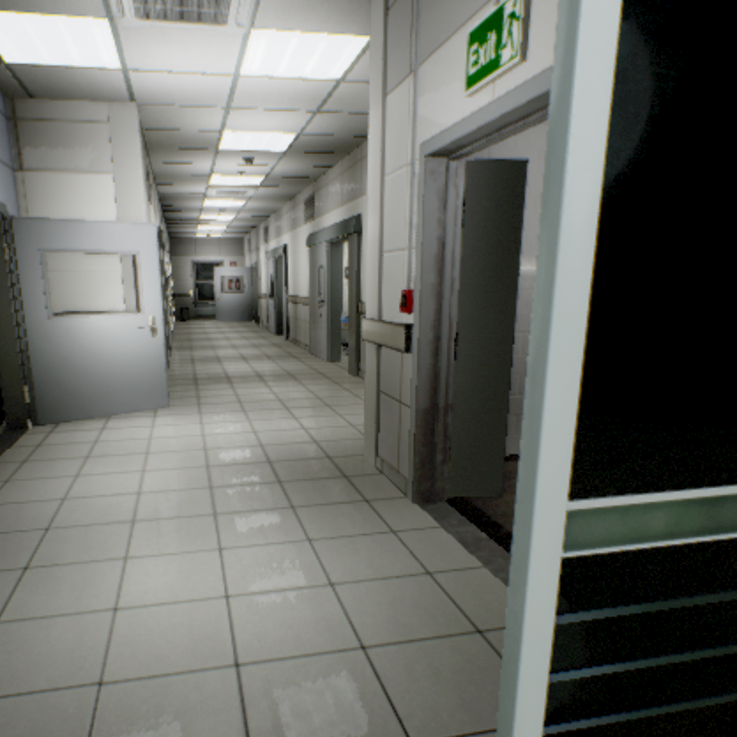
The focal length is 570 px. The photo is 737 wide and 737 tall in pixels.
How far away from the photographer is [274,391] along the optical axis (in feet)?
24.9

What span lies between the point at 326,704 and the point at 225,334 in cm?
1529

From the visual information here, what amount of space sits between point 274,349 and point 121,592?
1041 centimetres

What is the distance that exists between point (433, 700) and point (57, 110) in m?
6.52

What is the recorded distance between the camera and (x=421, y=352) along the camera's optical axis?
3.58m

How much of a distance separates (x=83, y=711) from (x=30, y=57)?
520 centimetres

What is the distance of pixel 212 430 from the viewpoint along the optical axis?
5.47 m

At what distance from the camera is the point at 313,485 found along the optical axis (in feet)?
13.1

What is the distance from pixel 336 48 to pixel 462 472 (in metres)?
3.64

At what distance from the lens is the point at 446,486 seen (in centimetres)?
377

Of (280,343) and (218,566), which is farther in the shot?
(280,343)

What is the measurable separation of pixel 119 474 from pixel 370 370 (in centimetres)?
210

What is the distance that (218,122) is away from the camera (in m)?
6.93

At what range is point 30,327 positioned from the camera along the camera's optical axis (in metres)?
5.28

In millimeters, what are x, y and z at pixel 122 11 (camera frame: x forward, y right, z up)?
(3977, -1707, 2427)

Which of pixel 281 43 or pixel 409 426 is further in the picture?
pixel 281 43

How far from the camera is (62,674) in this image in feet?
6.16

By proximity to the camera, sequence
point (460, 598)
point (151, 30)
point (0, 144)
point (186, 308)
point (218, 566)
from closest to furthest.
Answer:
point (460, 598), point (218, 566), point (151, 30), point (0, 144), point (186, 308)

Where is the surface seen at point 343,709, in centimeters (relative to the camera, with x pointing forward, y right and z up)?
(181, -8, -116)

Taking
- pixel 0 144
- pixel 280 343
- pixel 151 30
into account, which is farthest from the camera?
pixel 280 343

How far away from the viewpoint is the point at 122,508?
11.3 ft

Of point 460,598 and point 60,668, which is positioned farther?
point 460,598

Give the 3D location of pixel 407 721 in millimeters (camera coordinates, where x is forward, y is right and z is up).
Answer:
(1781, 126, -1169)
